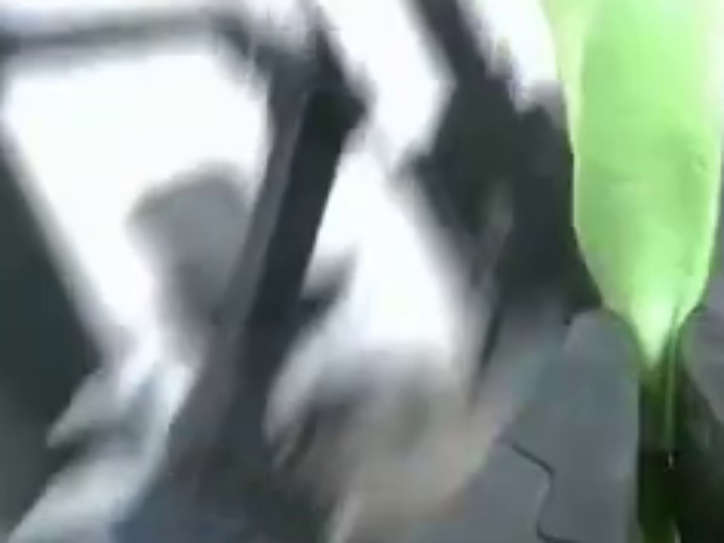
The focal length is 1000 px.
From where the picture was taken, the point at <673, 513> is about 3.6 inches away.
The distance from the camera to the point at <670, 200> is 4.0 inches.
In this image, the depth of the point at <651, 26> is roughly 4.1 inches.
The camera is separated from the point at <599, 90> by 4.2 inches.
